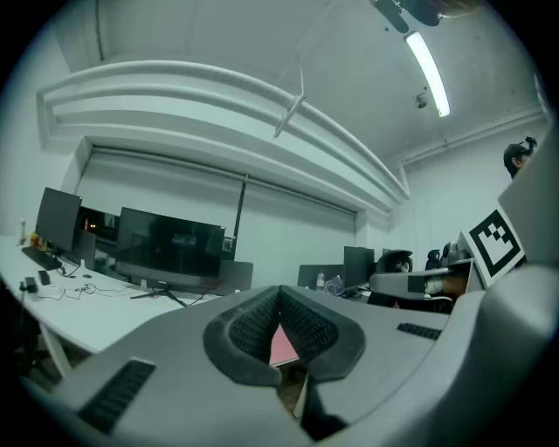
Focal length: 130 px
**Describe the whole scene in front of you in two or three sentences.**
You are in a pale-walled office with monitors on a white desk to the left and more desks and equipment to the right. Blinds cover the windows along the far wall, and a lit tube light hangs from the ceiling. Your gripper's grey body and black ridged fingers fill the lower part of the view.

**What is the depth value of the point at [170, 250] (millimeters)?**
approx. 597 mm

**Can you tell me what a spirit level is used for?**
A spirit level is used to check whether a surface is perfectly horizontal or vertical.

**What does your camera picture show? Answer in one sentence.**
It shows a fisheye view of an office with white desks, dark monitors and covered windows, with a gripper's dark textured fingers in the foreground.

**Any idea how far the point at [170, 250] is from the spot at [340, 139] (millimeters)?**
approx. 1447 mm

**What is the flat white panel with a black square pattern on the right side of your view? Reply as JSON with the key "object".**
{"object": "fiducial marker"}

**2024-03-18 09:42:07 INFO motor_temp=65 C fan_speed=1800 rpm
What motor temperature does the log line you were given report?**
65 C

